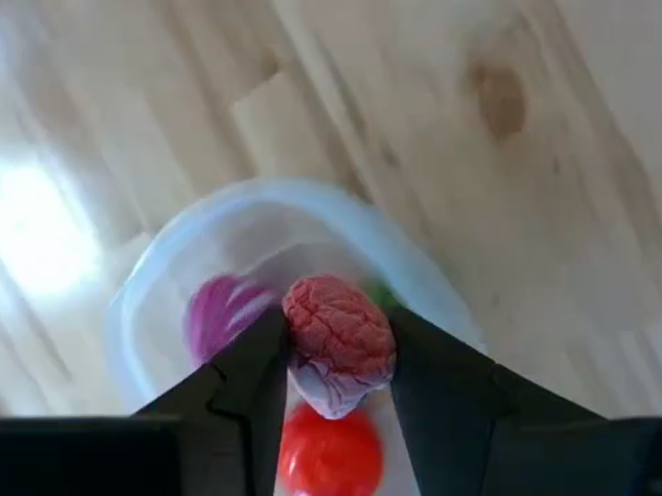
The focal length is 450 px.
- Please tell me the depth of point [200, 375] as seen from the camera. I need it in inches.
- Approx. 2.7 in.
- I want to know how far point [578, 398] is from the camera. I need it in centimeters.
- Approx. 20.5 cm.
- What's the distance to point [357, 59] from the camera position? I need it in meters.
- Approx. 0.195 m.
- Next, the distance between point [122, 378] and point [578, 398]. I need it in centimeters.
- Approx. 27.5 cm.
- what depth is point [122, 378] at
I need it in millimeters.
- Approx. 302 mm.
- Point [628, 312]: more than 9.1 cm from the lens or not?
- Yes.
